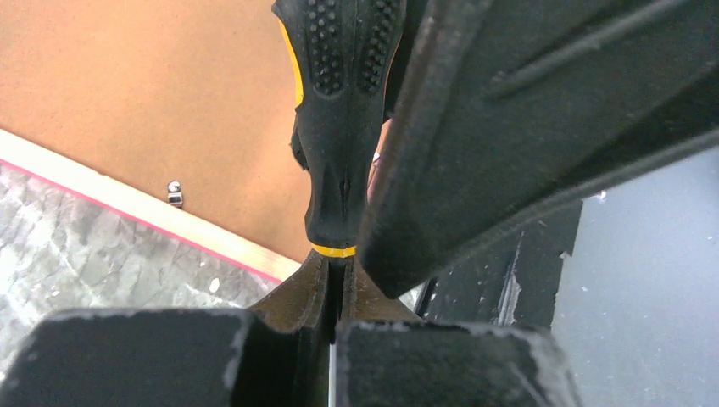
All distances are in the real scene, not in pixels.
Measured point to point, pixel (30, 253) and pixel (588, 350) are forty-two centimetres apart.
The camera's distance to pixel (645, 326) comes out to thirty-five centimetres.
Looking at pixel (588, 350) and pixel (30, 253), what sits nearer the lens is pixel (30, 253).
